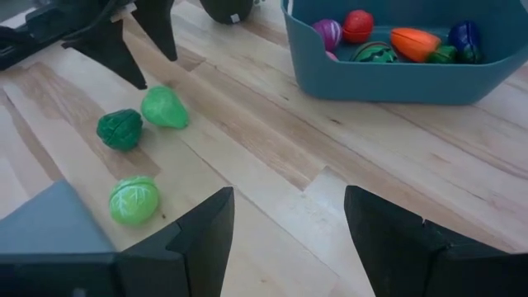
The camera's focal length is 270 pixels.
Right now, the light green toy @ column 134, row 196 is 21 cm from the gripper tips.
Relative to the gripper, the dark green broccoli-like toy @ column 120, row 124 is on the left.
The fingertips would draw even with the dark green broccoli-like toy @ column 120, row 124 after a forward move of 22 cm.
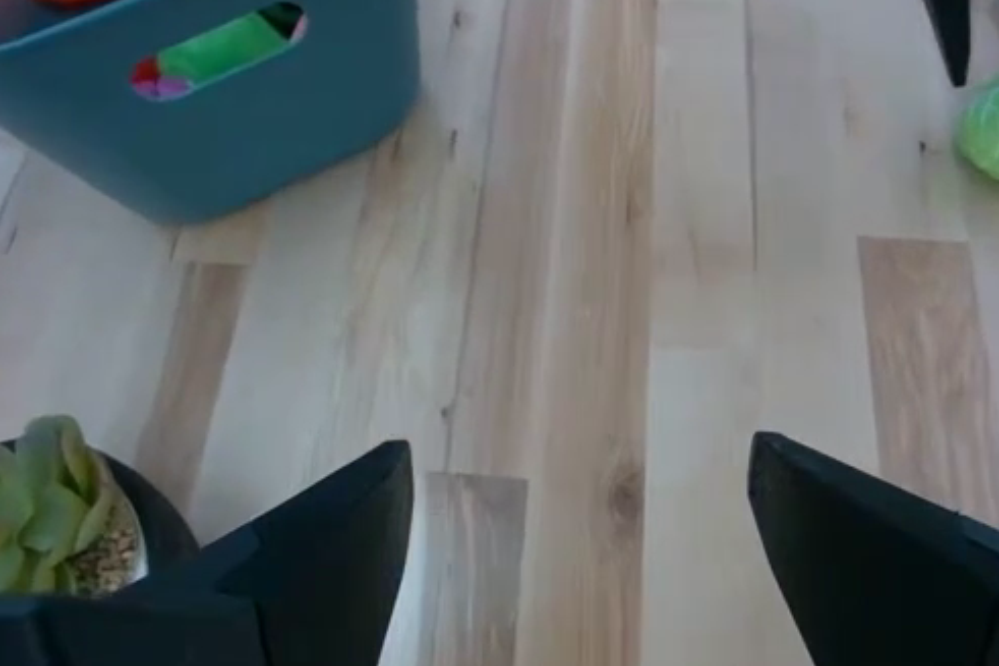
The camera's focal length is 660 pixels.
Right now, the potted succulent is 16 cm from the gripper tips.
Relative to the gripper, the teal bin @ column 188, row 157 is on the left.
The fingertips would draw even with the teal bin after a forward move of 17 cm.
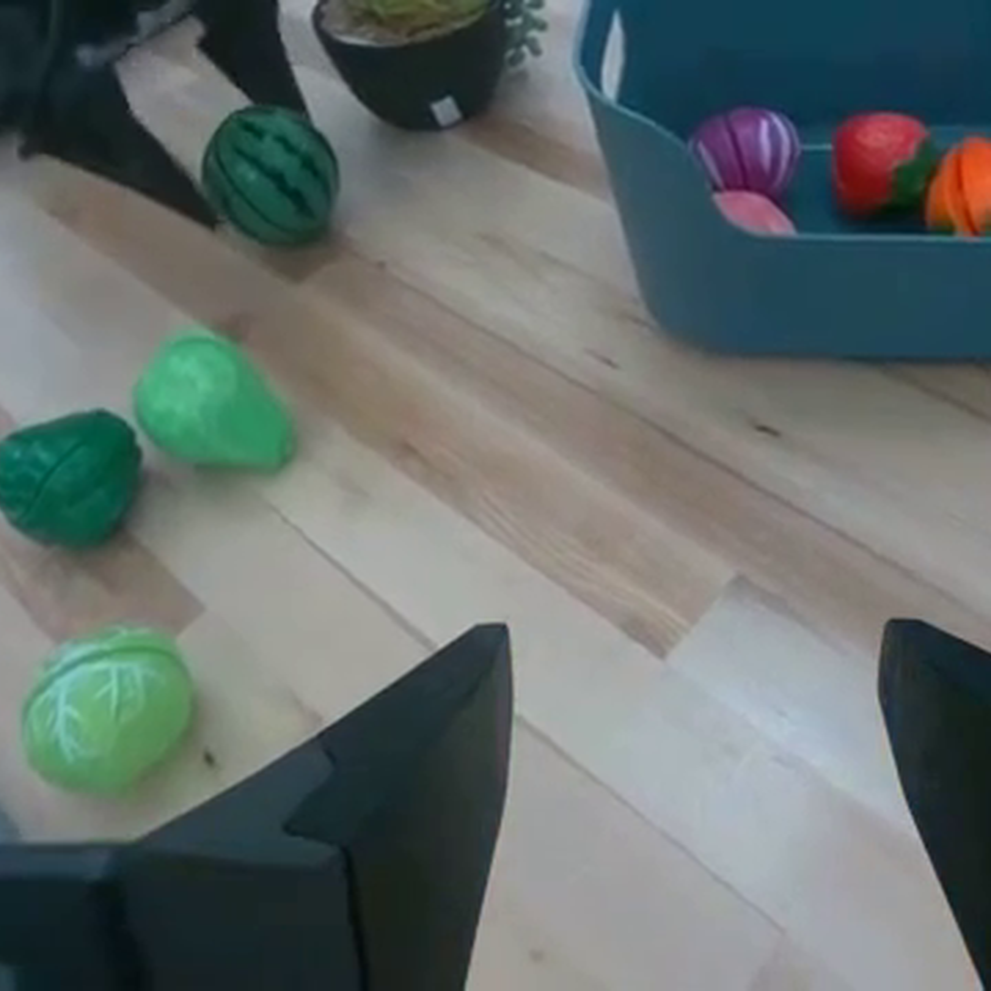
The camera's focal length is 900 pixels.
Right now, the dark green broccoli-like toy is 31 cm from the gripper tips.
